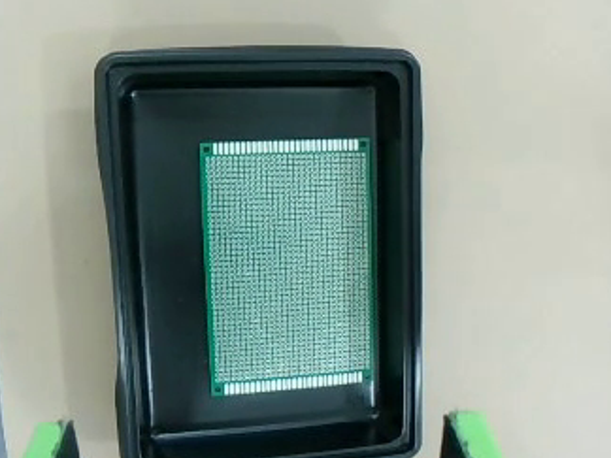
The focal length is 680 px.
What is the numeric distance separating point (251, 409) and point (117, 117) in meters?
0.153

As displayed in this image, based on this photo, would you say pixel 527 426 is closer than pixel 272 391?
No

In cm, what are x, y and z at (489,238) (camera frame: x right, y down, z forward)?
(9.5, 0.5, 34.3)

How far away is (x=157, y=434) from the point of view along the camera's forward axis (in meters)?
0.310

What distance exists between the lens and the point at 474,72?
33.2cm

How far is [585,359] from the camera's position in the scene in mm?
367

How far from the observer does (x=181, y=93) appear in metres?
0.296

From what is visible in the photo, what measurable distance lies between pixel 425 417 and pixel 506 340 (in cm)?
6.0

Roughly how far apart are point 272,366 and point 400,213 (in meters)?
0.095

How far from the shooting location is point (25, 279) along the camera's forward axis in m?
0.292

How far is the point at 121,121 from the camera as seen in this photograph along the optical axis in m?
0.270

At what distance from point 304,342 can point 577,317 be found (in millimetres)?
159

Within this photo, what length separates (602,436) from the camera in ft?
1.236

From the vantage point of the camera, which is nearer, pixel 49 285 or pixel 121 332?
pixel 121 332

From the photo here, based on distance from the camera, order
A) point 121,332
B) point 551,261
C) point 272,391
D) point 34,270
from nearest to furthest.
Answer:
point 121,332, point 34,270, point 272,391, point 551,261

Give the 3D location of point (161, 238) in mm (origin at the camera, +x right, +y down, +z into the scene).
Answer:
(-65, 4, 303)

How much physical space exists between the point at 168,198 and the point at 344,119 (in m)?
0.089

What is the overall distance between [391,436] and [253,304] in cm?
9.2

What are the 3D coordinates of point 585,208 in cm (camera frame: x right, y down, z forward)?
(15.5, -1.1, 35.6)

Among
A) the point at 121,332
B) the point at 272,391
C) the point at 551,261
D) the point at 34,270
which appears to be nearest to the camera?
the point at 121,332

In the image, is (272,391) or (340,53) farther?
(272,391)

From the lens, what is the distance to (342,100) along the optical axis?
1.024 feet

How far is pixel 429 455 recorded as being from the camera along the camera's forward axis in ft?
1.145
